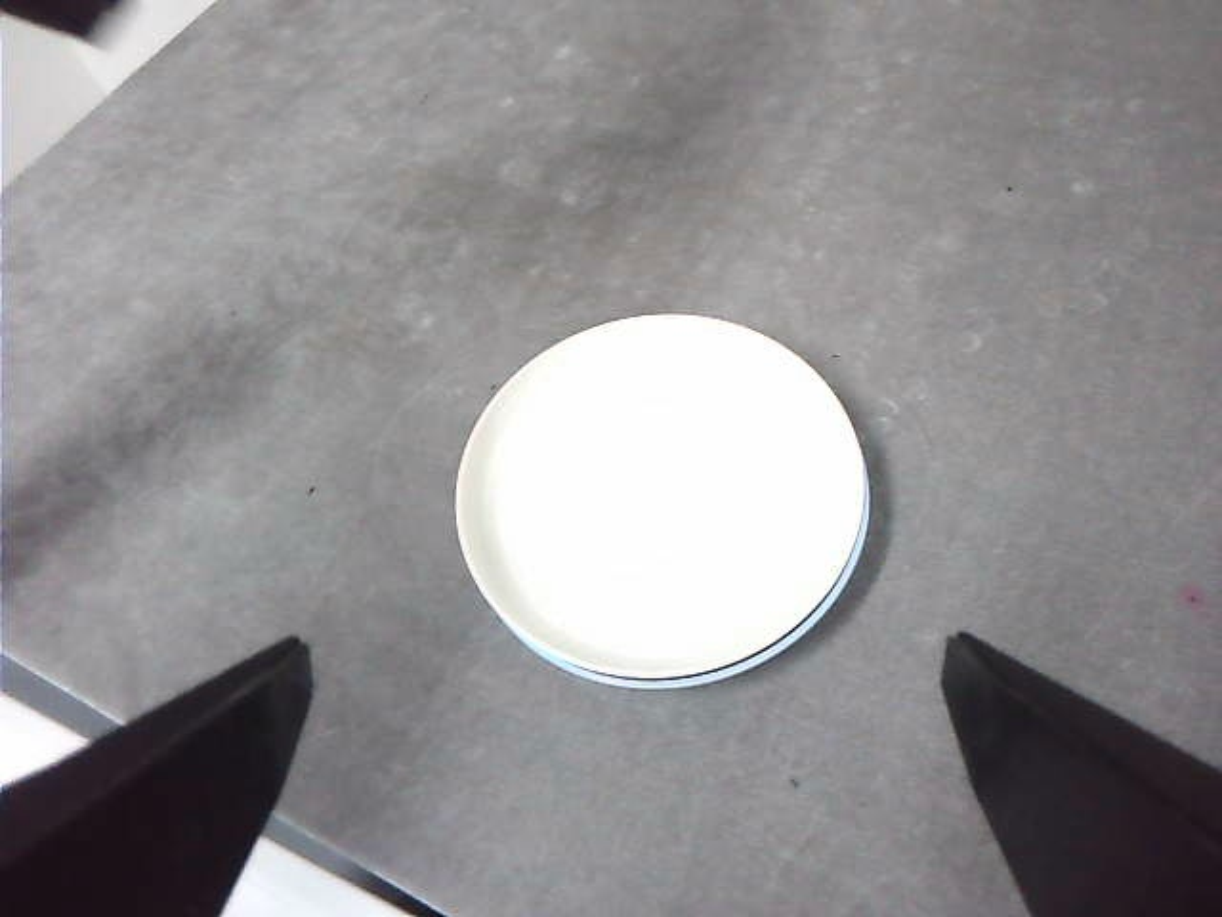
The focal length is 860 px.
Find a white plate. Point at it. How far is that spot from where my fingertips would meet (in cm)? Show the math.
Where the fingertips would meet: pixel (633, 662), depth ~ 12.3 cm
White plate: pixel (659, 497), depth ~ 45.4 cm
Ahead = object depth - fingertip depth = 45.4 - 12.3 = 33.1 cm
Right of the fingertips ~ 1.7 cm
Down from the fingertips ~ -0.7 cm
Straight-line distance = sqrt(ahead**2 + right**2 + down**2) = sqrt(33.1**2 + 1.7**2 + (-0.7)**2) = 33.2 cm
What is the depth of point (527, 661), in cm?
42.0
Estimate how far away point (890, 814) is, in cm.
35.4
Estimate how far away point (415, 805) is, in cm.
39.1
